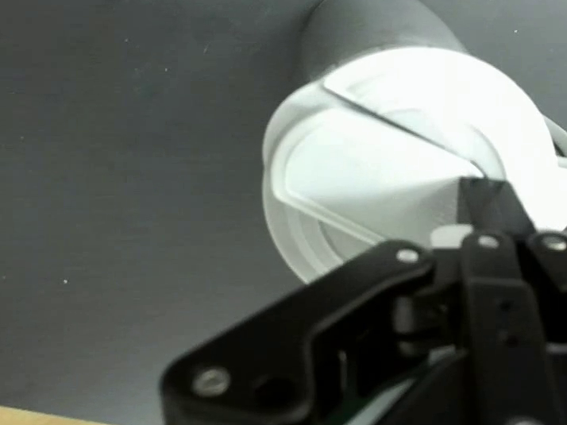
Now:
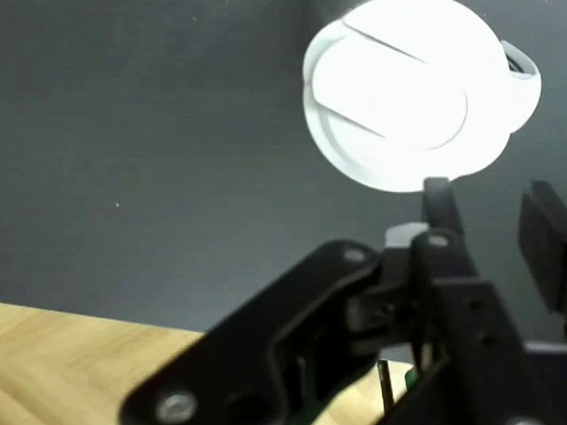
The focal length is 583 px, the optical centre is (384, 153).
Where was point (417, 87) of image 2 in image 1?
[427, 181]
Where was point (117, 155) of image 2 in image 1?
[69, 224]
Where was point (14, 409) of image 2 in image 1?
out of view
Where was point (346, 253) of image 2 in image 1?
on the gripper
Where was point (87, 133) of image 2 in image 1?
[35, 197]
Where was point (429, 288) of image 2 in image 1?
on the gripper
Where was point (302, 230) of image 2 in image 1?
hidden
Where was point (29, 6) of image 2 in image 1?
out of view
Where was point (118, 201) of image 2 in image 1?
[68, 278]
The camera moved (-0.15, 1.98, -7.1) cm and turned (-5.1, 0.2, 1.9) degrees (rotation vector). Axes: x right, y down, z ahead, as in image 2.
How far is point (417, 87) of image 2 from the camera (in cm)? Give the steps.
Match in image 1: (427, 181)
Lens distortion: small
Corrected for the turn = (427, 181) rotated by (5.1, -0.2, -1.9) degrees = (425, 128)
Parallax in y = 128 - 87 = 41 px
Pixels from centre = 128 - 153 = -25 px
Depth = (focal length * move down - pixels from centre * move ahead) / parallax = (583 * 1.98 - (-25) * (-7.1)) / 41 = (1154.34 - 177.5) / 41 = 976.84 / 41 = 23.8 cm
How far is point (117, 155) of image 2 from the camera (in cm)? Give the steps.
Match in image 1: (69, 224)
Lens distortion: small
Corrected for the turn = (69, 224) rotated by (5.1, -0.2, -1.9) degrees = (70, 182)
Parallax in x = 70 - 117 = -47 px
Pixels from centre = 70 - 384 = -314 px
Depth = (focal length * move right - pixels from centre * move ahead) / parallax = (583 * (-0.15) - (-314) * (-7.1)) / (-47) = (-87.45 - 2229.4) / (-47) = -2316.85 / (-47) = 49.3 cm
